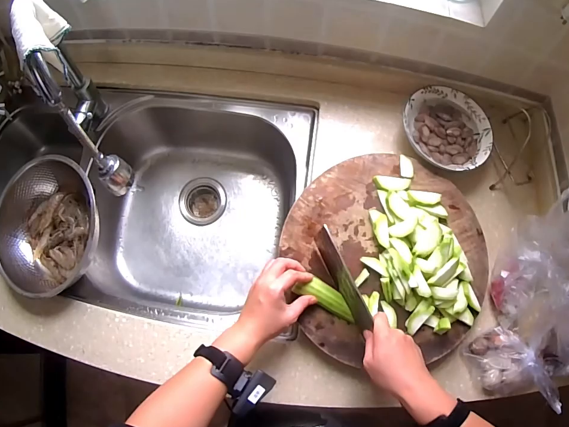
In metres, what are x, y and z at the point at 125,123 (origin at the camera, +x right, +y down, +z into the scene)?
(-0.330, -0.172, 0.683)

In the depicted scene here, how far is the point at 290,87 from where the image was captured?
672 mm

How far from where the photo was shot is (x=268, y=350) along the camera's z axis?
0.54 meters

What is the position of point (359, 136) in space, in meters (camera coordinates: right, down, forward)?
(0.134, -0.139, 0.647)

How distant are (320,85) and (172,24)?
0.31 metres

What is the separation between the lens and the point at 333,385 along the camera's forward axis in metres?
0.53

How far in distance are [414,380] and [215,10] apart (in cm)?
64.0

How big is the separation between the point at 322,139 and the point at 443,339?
1.308ft

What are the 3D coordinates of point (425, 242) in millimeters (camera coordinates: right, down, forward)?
(212, 46, 526)

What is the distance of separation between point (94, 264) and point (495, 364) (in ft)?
2.46

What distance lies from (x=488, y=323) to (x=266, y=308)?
38.7 cm

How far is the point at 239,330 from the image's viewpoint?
0.46m

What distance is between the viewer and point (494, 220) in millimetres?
606

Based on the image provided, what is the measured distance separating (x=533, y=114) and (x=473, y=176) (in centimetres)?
23.1

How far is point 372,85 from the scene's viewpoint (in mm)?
663

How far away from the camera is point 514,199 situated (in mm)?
615

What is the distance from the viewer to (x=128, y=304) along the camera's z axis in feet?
1.94

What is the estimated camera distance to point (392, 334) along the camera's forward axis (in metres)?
0.42
